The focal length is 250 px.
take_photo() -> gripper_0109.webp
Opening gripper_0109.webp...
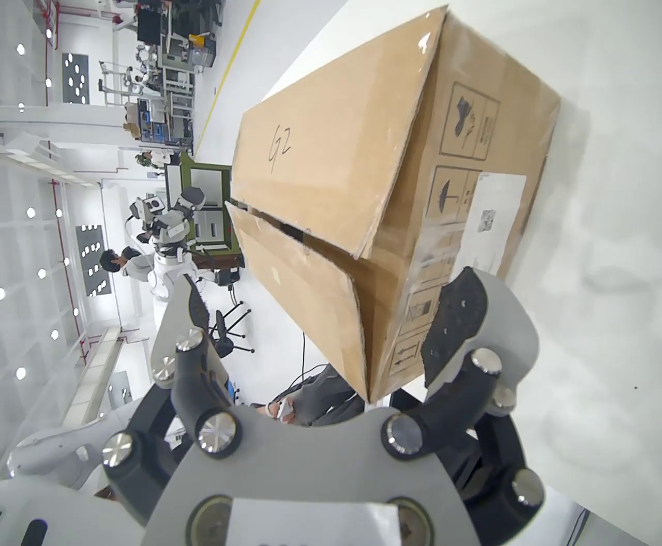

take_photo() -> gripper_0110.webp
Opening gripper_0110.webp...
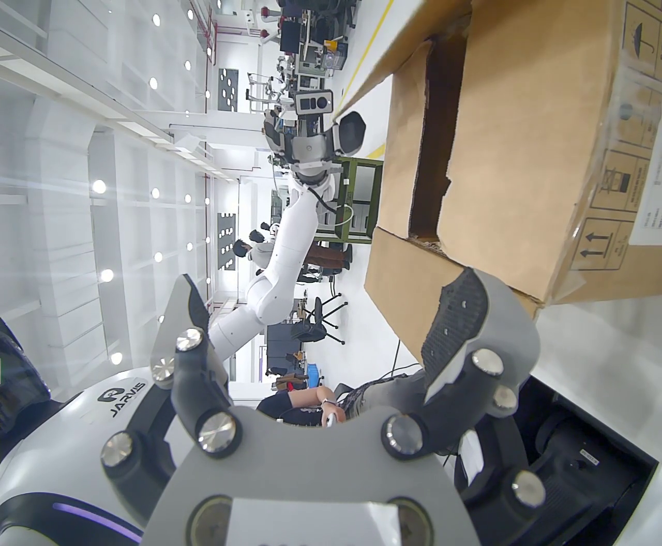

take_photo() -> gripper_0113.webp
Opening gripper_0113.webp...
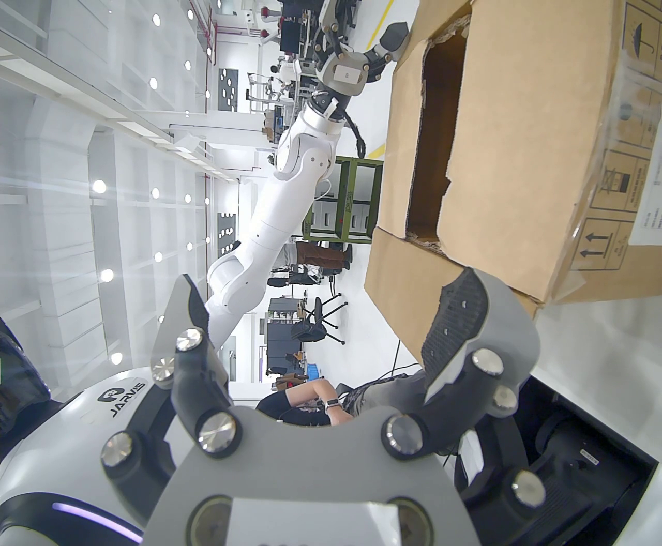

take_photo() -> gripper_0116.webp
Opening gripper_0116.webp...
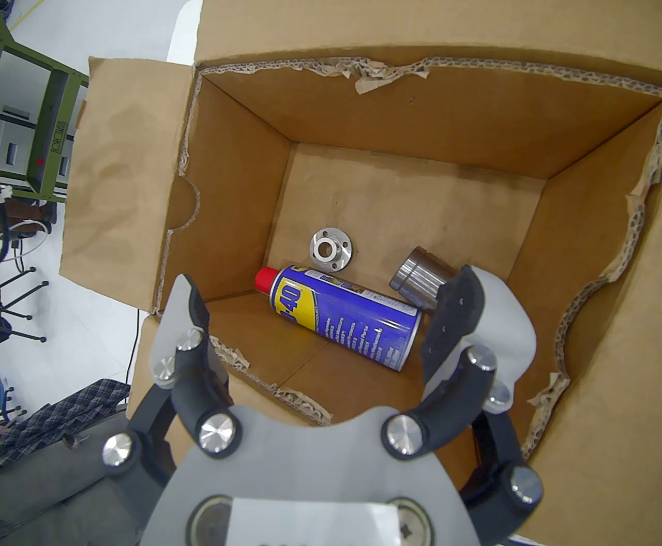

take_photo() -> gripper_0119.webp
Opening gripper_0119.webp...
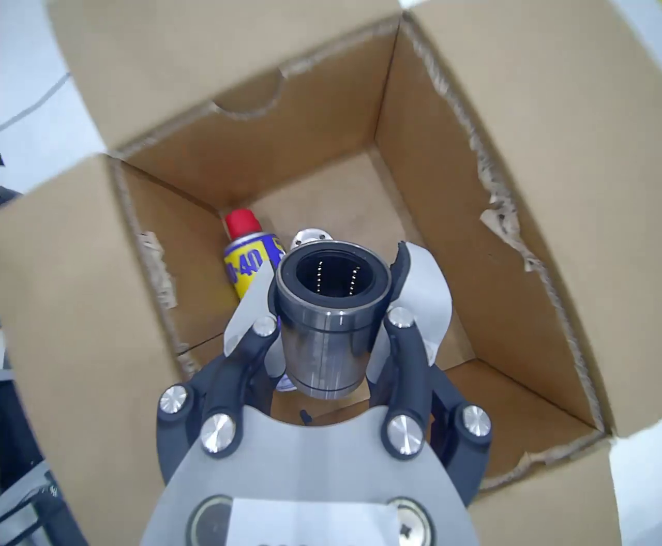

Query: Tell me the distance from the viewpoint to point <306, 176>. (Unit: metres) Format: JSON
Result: {"result_m": 0.302}
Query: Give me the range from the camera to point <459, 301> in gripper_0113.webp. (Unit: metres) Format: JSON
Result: {"result_m": 0.086}
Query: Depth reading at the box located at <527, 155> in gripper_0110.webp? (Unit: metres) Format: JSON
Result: {"result_m": 0.148}
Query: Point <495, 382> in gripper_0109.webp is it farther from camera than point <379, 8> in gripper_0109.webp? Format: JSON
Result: {"result": false}
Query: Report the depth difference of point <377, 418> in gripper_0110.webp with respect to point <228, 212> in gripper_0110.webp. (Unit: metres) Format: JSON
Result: {"result_m": -6.460}
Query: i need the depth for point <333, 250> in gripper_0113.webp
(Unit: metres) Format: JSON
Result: {"result_m": 3.381}
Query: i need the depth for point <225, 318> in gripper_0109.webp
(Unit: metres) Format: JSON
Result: {"result_m": 3.826}
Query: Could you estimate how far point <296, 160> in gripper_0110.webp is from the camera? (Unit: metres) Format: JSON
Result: {"result_m": 0.395}
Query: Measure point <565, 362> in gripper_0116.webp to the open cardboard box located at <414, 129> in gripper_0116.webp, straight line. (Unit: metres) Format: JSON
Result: {"result_m": 0.188}
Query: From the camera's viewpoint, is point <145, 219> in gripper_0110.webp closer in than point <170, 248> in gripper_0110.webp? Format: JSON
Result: {"result": true}
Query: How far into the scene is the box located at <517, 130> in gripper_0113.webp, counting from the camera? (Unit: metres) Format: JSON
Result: {"result_m": 0.155}
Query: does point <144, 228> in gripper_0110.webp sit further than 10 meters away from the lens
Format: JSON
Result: {"result": false}
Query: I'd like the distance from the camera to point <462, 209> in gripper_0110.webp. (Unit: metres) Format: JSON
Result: {"result_m": 0.206}
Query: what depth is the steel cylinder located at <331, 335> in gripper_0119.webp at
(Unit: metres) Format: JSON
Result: {"result_m": 0.097}
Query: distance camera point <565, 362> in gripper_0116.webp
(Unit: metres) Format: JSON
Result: {"result_m": 0.113}
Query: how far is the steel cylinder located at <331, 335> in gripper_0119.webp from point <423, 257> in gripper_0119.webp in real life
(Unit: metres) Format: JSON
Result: {"result_m": 0.050}
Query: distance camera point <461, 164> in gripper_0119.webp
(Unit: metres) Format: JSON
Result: {"result_m": 0.158}
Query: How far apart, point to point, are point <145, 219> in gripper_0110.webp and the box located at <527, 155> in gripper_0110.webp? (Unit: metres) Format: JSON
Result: {"result_m": 5.644}
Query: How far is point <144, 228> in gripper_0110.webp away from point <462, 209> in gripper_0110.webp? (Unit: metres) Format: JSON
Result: {"result_m": 5.574}
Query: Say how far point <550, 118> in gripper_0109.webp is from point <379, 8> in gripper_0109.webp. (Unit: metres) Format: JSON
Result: {"result_m": 0.288}
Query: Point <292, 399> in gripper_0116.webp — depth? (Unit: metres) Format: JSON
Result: {"result_m": 0.180}
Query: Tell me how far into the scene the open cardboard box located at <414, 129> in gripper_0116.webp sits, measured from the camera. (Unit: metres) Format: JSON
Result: {"result_m": 0.198}
